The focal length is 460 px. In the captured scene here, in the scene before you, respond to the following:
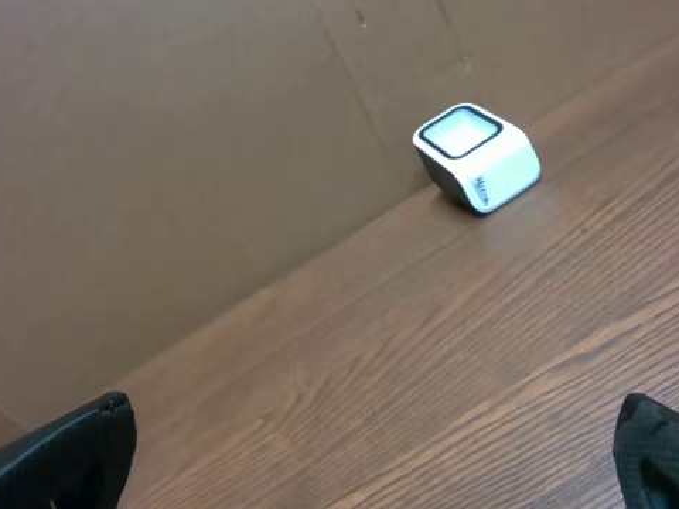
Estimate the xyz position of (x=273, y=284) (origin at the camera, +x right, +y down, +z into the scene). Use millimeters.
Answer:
(-89, 42, 638)

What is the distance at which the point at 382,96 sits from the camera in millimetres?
591

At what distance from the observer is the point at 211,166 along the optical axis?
23.32 inches

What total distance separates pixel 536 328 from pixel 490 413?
0.076 meters

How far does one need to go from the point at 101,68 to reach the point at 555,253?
0.523m

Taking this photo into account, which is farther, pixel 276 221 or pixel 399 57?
pixel 276 221

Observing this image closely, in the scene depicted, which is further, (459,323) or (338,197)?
(338,197)

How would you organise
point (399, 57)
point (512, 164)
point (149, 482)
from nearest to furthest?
point (149, 482) → point (512, 164) → point (399, 57)

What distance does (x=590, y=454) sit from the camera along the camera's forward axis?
0.233 meters

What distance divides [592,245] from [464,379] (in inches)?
6.20

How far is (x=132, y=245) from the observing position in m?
0.615

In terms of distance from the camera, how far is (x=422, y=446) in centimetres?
29.6

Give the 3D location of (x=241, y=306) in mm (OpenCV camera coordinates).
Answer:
(-133, 71, 637)

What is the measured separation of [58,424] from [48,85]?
576 mm

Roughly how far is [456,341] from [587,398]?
0.112m

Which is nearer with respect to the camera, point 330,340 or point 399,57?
point 330,340

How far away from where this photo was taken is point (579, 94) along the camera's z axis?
24.59 inches

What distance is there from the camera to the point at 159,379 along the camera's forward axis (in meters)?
0.586

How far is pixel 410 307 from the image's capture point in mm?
426

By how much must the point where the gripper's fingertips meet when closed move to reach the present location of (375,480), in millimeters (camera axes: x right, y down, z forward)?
(18, 111, 199)

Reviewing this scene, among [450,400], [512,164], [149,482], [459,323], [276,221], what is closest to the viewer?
[450,400]

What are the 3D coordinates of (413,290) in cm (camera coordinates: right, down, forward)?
(7.3, 3.5, 44.8)

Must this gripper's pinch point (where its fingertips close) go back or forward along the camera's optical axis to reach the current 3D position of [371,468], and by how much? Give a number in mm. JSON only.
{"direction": "forward", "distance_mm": 208}

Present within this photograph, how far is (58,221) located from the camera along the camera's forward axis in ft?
1.936

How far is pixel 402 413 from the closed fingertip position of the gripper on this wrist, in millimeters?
249

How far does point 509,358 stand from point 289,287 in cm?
34.4

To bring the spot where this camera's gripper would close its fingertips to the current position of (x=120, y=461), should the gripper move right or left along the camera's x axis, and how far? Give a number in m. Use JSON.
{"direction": "left", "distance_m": 0.049}
